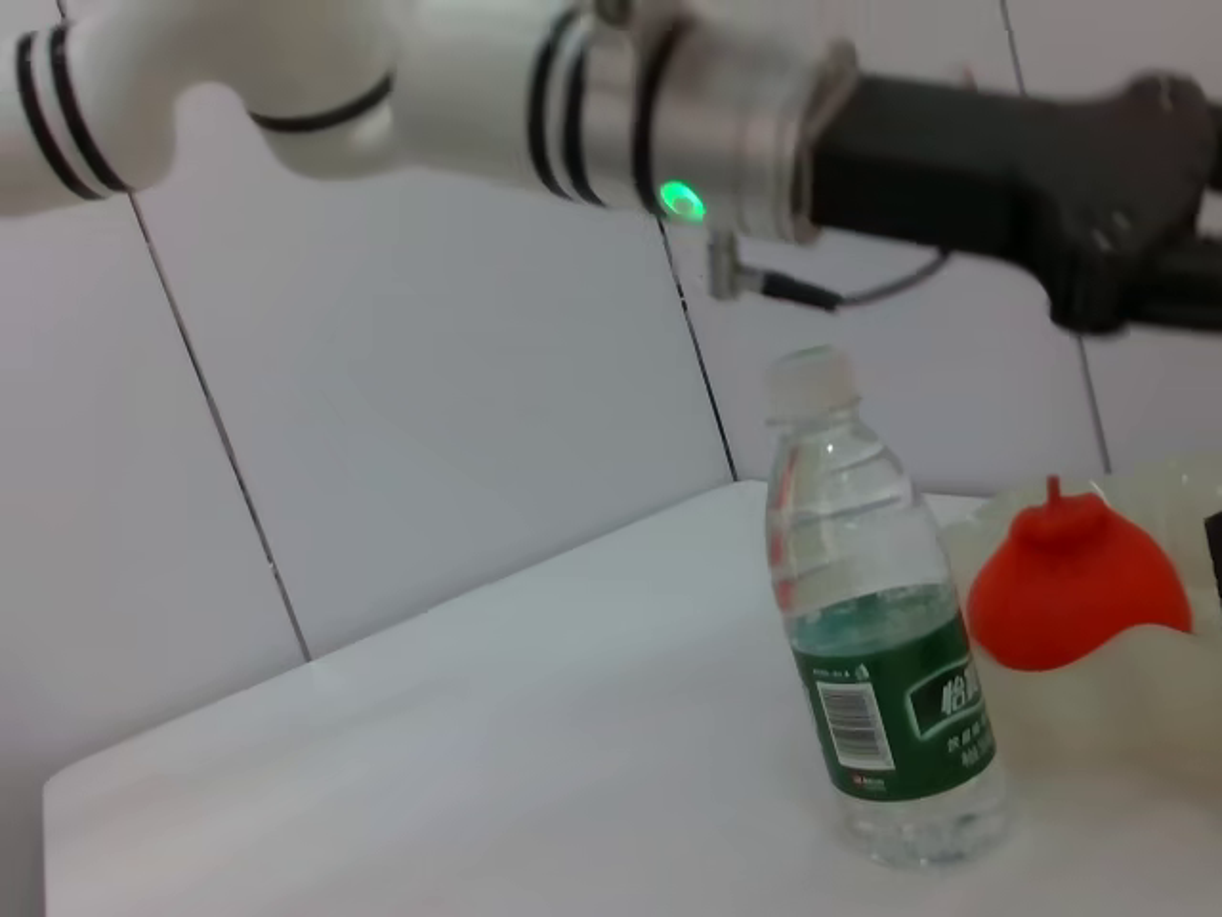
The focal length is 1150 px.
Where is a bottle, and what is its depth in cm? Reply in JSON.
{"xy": [881, 650], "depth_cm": 37.8}
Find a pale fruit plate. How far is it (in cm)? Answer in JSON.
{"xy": [1117, 698], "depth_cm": 40.3}
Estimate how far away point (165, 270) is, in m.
0.831
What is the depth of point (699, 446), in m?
1.012
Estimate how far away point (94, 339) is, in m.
0.814
